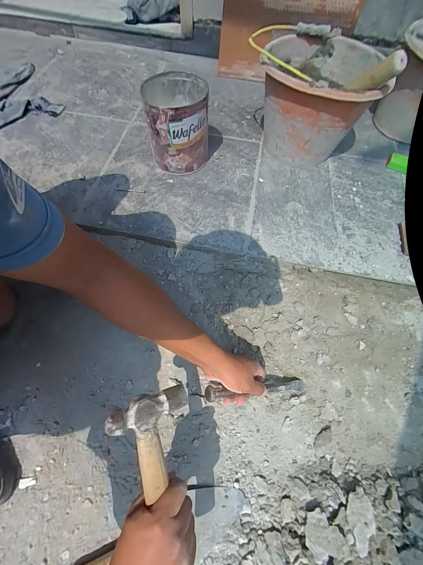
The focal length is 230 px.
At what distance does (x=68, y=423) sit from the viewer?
1.463 feet

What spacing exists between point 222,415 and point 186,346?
0.191 metres

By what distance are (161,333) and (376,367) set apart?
48.8cm

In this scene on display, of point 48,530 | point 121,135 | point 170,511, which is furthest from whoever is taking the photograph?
point 121,135

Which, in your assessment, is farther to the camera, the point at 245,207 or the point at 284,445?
the point at 245,207

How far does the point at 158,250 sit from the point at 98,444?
41.0 cm

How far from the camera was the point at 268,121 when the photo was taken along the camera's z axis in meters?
0.586

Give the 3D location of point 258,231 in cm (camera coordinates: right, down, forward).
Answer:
(11.0, -11.9, 53.0)

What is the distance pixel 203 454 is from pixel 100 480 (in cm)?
19.7

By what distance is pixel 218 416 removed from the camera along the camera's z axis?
440mm

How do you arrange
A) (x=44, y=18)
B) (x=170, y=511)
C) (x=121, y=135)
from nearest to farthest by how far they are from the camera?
(x=170, y=511), (x=121, y=135), (x=44, y=18)

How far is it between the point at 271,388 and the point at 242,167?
556 millimetres

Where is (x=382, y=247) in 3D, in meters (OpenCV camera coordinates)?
(0.397, -0.081, 0.525)

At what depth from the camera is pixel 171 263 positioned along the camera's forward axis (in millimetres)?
523

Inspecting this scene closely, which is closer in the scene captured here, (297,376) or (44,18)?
(297,376)

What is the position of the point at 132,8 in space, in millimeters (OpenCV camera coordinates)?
(-317, -1097, 908)

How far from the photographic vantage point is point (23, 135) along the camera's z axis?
26.15 inches

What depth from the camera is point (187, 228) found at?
20.77 inches

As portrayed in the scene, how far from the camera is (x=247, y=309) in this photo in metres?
0.537

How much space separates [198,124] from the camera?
50.5 centimetres

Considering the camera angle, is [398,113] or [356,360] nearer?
[356,360]

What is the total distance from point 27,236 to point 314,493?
0.567 meters

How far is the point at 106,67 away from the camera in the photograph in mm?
863
